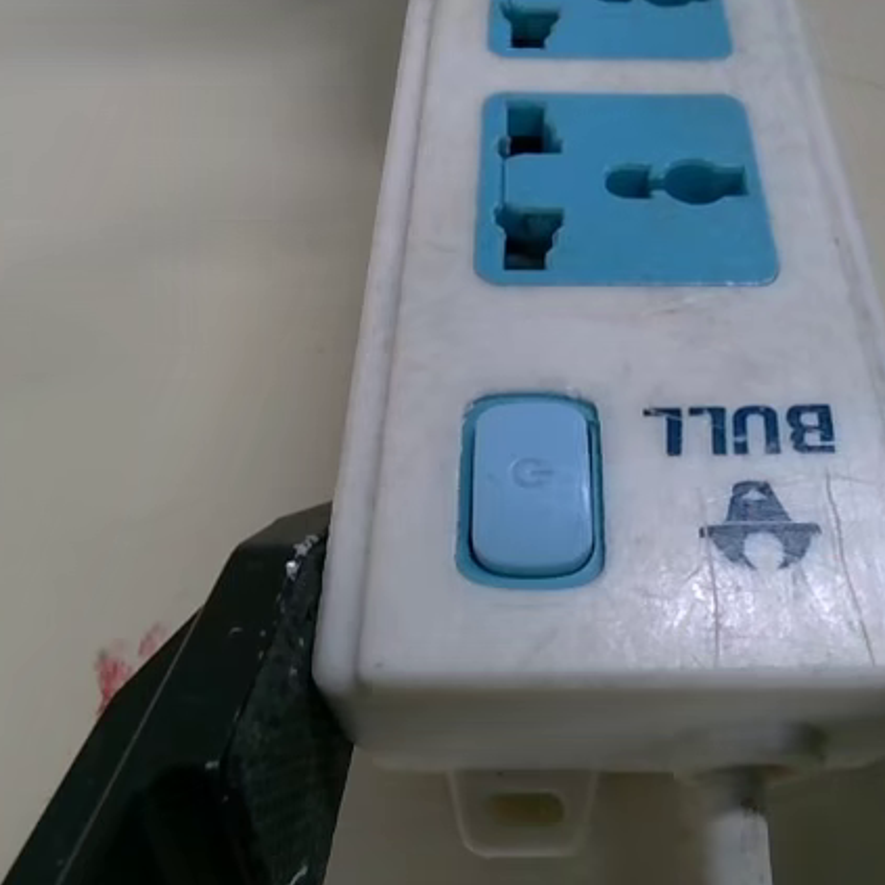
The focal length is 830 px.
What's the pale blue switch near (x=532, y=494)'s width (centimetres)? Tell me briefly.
The real-world width of the pale blue switch near (x=532, y=494) is close to 1 cm.
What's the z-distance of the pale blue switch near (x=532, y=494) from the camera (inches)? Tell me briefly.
The range from the camera to the pale blue switch near (x=532, y=494) is 3 in.
